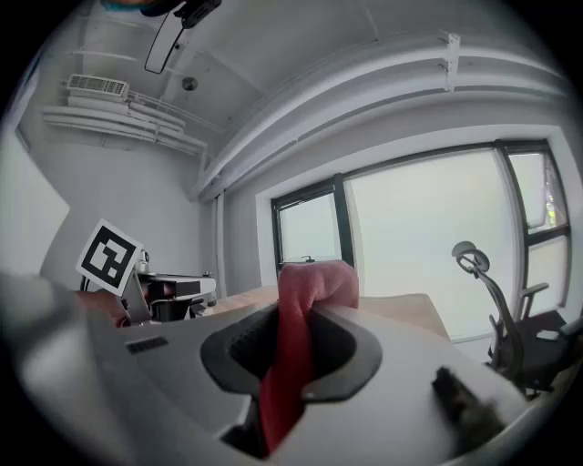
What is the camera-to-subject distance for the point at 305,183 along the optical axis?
1.482 m

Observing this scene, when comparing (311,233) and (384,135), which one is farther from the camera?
(311,233)

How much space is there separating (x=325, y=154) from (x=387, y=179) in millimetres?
628

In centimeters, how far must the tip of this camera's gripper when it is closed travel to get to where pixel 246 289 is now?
184.0

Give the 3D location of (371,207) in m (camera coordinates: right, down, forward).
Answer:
(0.743, -0.220, 1.189)

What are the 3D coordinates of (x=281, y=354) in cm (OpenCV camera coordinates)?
(-0.8, 9.0, 8.0)

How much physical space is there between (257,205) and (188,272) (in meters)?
1.454

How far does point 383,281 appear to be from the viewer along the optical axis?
107.2cm

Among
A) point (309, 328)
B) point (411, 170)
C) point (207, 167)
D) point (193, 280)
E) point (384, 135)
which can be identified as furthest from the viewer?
point (207, 167)

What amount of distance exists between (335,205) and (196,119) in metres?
2.476

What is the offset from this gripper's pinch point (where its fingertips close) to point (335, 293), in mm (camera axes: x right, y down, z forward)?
(40, -5, -8)

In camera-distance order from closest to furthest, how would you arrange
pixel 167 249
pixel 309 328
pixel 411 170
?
1. pixel 309 328
2. pixel 411 170
3. pixel 167 249

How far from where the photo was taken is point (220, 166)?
126.9cm

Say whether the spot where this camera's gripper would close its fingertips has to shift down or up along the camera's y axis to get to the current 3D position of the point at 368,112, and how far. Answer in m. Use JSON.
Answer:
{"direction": "up", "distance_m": 0.966}

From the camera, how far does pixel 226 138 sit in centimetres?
190.3

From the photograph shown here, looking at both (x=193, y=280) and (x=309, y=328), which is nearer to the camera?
(x=309, y=328)

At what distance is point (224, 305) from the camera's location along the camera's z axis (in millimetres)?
890

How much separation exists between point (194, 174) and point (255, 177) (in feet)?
4.345

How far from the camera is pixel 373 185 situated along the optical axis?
3.872 ft

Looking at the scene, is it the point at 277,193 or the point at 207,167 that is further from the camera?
the point at 207,167

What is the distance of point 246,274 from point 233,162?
1.358m

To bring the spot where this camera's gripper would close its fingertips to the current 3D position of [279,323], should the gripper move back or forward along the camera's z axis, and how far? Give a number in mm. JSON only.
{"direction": "back", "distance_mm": 19}

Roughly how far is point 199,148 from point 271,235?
6.062 ft

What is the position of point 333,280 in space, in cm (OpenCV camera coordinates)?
(3.1, 3.8, 9.9)

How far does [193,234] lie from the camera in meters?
1.899

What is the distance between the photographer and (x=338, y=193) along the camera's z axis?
1.289m

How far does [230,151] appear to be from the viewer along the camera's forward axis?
3.573ft
